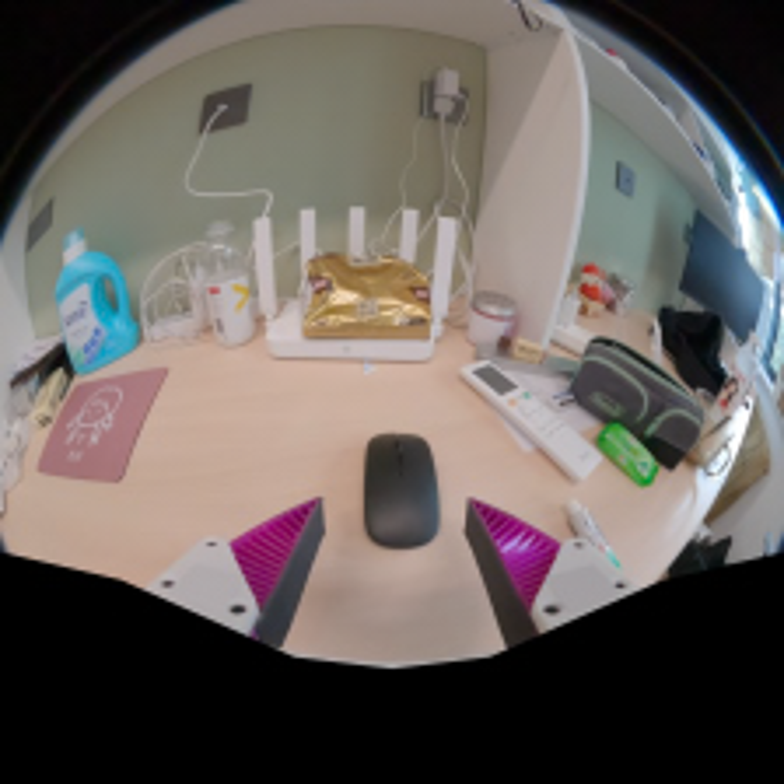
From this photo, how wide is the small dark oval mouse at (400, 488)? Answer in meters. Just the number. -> 0.053
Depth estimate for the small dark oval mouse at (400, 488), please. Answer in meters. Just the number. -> 0.224
